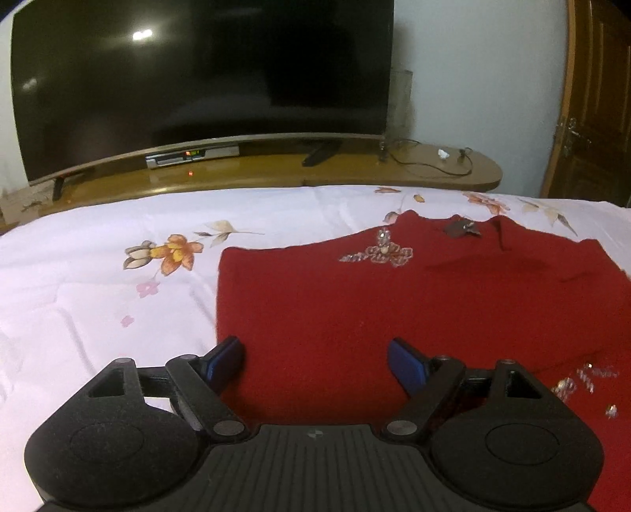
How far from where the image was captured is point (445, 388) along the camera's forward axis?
0.264ft

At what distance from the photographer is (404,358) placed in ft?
0.402

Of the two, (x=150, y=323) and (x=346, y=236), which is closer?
(x=150, y=323)

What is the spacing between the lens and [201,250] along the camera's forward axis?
0.747 feet

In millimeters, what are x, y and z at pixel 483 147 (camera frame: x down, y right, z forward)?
(-517, 657, 1001)

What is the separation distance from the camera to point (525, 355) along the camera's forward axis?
14.9 cm

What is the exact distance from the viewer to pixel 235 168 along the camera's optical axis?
0.658 m

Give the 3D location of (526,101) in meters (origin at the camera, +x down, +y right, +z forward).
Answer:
(-0.734, 0.872, 0.876)

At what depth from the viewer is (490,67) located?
2.606 ft

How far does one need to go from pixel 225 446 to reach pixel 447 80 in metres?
1.170

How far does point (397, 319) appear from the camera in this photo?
0.178m

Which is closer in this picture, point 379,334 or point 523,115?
point 379,334

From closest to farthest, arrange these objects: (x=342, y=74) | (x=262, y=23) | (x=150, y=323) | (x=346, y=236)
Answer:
1. (x=150, y=323)
2. (x=346, y=236)
3. (x=262, y=23)
4. (x=342, y=74)

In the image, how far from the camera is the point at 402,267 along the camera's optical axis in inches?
8.70

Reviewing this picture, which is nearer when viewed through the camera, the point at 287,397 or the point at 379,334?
the point at 287,397

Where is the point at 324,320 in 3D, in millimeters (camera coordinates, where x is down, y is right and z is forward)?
(28, 1, 175)

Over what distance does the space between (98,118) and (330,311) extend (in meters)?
0.835

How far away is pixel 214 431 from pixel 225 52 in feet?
2.492

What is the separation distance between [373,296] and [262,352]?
8.2 cm

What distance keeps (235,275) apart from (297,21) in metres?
0.667

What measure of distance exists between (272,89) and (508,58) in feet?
3.180

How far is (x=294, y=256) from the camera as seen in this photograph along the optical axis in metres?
0.225

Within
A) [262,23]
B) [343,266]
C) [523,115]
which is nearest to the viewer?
[343,266]
